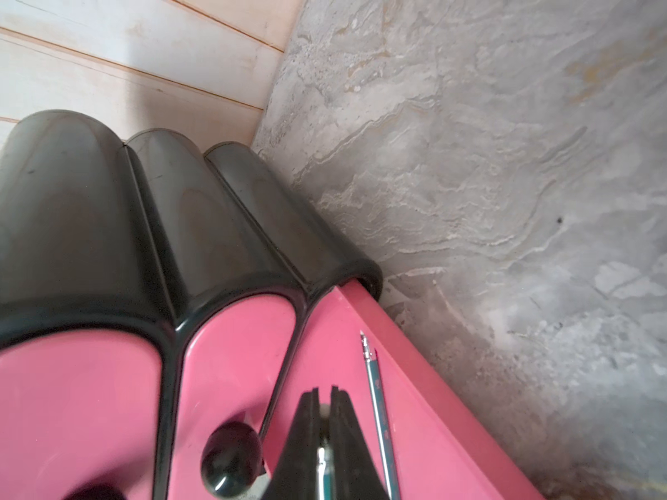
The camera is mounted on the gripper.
Between point (x=223, y=62) and point (x=379, y=403), the nearer to the camera turns out to be point (x=379, y=403).
From the viewpoint of this photo, point (x=552, y=196) is 12 cm away.
The range from the camera to point (x=121, y=174) is 16 cm.
